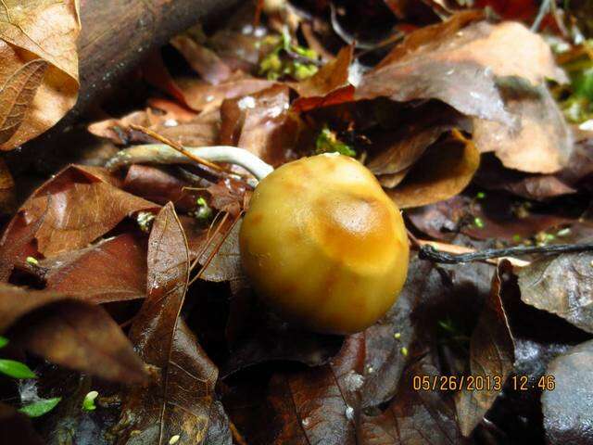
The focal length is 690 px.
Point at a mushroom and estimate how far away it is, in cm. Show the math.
Position in the image: (317, 237)
Endpoints: (145, 146), (392, 304)
Apparent span = √((392 - 145)² + (304 - 146)²) = 293 px
Physical span ≈ 5.8 cm
Depth = focal length · physical span / apparent span = 690 · 5.8 / 293 = 13.7 cm
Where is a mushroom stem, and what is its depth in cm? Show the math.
Position in the image: (198, 151)
Endpoints: (115, 155), (272, 168)
Apparent span = √((272 - 115)² + (168 - 155)²) = 158 px
Physical span ≈ 3.8 cm
Depth = focal length · physical span / apparent span = 690 · 3.8 / 158 = 16.6 cm
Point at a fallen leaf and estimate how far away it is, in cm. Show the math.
Position in the image: (486, 362)
Endpoints: (468, 436), (498, 274)
Apparent span = √((498 - 468)² + (436 - 274)²) = 165 px
Physical span ≈ 3.5 cm
Depth = focal length · physical span / apparent span = 690 · 3.5 / 165 = 14.6 cm
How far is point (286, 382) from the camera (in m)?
0.146
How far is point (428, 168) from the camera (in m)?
0.183
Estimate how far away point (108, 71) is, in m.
0.172
